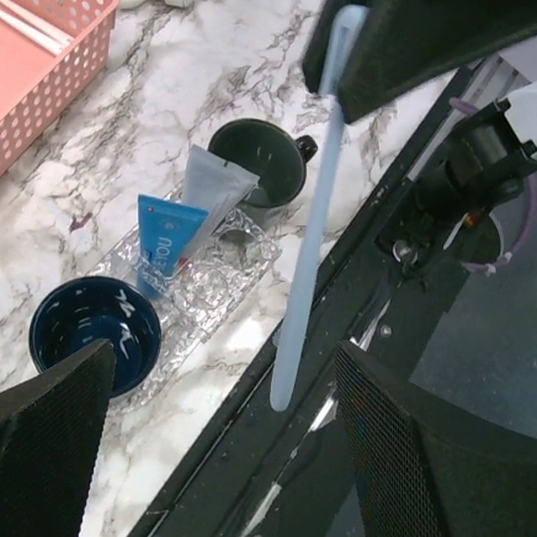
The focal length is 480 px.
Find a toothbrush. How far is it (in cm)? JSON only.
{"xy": [51, 44], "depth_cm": 49.6}
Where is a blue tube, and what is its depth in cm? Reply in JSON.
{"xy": [171, 223], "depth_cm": 32.6}
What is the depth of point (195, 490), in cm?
40.7
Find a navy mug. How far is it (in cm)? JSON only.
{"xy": [91, 308], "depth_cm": 39.1}
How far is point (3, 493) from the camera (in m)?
0.081
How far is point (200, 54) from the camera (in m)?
0.560
